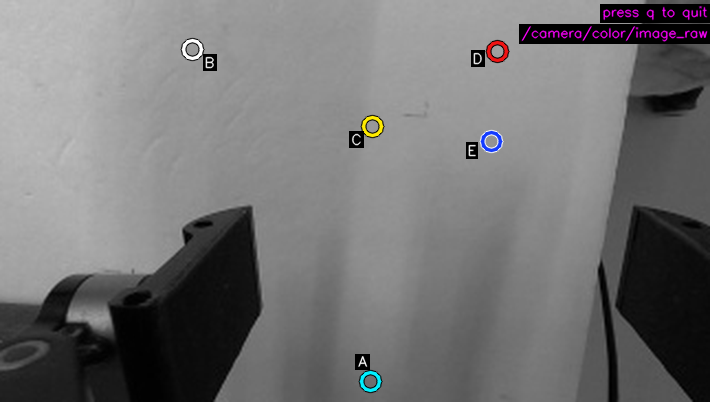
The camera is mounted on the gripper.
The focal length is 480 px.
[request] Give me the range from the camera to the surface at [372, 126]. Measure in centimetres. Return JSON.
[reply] {"value_cm": 14.3}
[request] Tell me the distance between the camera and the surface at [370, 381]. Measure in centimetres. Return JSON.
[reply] {"value_cm": 15.7}
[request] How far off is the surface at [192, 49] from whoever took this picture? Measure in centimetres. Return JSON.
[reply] {"value_cm": 14.2}
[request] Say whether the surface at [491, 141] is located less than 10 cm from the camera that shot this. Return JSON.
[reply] {"value": false}
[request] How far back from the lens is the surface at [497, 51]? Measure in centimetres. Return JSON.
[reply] {"value_cm": 13.7}
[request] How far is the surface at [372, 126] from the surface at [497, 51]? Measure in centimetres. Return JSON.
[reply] {"value_cm": 4.2}
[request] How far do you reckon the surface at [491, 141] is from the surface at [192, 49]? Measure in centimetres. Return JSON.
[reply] {"value_cm": 9.0}
